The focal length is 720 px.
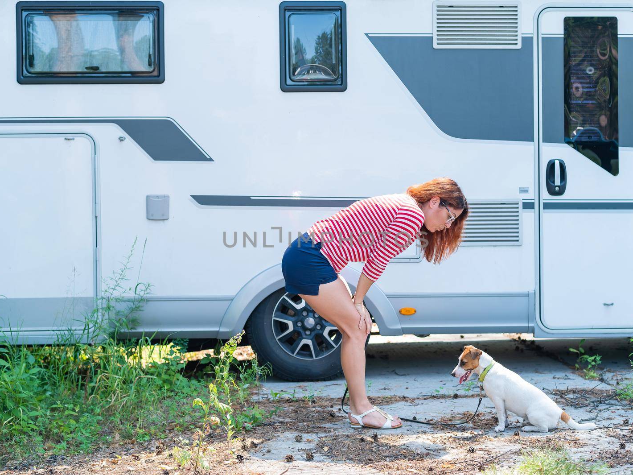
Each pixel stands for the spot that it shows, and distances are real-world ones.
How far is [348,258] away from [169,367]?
1725mm

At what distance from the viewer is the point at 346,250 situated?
152 inches

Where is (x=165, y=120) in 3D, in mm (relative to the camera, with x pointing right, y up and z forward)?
(-1037, 800, 4925)

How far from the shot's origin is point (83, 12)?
15.9ft

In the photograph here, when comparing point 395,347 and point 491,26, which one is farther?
point 395,347

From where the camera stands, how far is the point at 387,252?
375cm

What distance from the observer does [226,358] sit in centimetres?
425

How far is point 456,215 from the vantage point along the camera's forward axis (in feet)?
12.5

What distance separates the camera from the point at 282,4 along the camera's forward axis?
4.93 meters

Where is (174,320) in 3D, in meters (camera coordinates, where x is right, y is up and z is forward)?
(-0.98, -0.58, 5.00)

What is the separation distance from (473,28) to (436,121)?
2.29 feet

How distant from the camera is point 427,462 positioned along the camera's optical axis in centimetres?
346

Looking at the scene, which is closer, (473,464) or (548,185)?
(473,464)

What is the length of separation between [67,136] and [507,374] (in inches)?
128

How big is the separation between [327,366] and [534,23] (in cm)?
283

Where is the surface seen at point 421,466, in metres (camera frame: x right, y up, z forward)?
(0.50, -1.09, 3.42)

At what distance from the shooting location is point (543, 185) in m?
5.02

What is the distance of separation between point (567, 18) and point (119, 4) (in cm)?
310

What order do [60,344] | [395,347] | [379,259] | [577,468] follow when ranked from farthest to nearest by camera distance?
[395,347]
[60,344]
[379,259]
[577,468]

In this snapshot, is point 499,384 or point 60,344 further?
point 60,344

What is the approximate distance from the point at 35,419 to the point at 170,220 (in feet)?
5.04

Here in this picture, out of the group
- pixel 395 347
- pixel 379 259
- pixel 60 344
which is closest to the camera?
pixel 379 259

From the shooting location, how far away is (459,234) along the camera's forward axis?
389 cm
